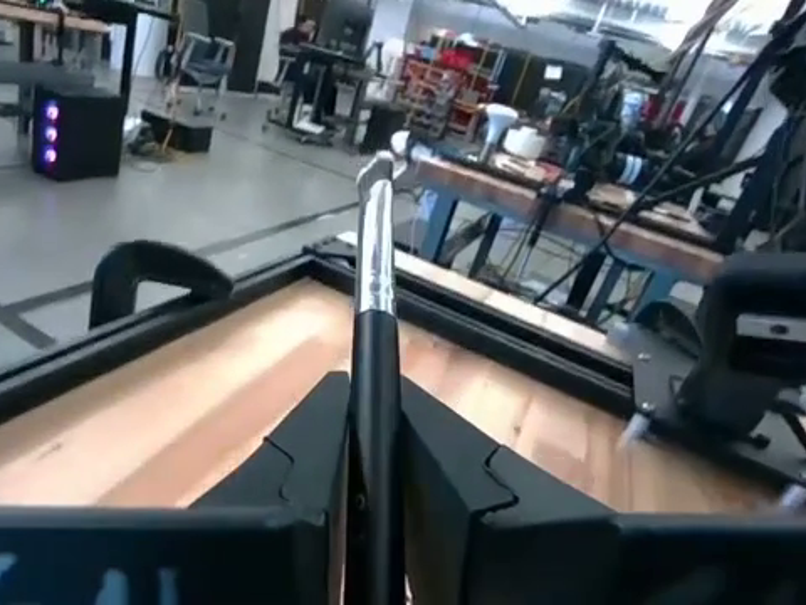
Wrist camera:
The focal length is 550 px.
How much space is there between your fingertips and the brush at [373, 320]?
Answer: Around 0.7 in
